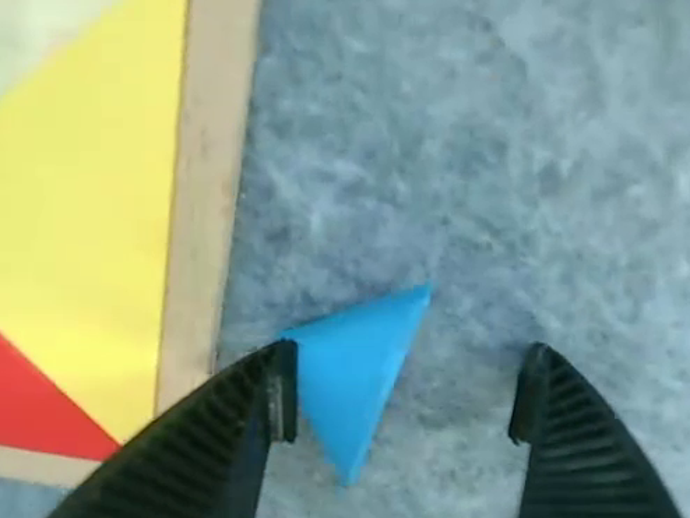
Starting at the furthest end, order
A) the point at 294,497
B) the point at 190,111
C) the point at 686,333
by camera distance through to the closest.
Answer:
the point at 294,497 → the point at 686,333 → the point at 190,111

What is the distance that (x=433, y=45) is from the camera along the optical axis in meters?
0.10

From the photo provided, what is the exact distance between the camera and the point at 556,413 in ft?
0.33

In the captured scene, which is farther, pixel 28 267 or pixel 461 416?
pixel 461 416

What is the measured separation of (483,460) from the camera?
13.6cm

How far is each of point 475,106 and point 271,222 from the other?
0.134ft

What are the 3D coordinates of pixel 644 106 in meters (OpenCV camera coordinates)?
(0.049, -0.025, 0.102)

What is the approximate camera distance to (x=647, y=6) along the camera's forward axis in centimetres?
9.6

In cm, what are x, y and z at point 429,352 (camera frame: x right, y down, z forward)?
(1.7, 1.8, 12.5)

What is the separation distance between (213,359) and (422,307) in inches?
1.64

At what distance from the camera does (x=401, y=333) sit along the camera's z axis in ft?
0.37

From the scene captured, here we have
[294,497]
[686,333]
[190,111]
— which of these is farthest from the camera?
[294,497]

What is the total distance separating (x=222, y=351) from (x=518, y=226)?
0.204 ft

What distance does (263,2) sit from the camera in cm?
9.7

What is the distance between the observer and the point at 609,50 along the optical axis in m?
0.10

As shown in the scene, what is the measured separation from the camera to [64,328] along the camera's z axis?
0.376ft

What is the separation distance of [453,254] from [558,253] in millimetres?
19

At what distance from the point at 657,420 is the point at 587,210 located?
5.0 centimetres

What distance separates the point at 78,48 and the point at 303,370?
6.6 cm

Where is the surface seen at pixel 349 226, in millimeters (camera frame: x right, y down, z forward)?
(1, -6, 113)

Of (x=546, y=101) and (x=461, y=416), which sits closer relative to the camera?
(x=546, y=101)

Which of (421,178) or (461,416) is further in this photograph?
(461,416)

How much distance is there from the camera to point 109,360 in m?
0.12
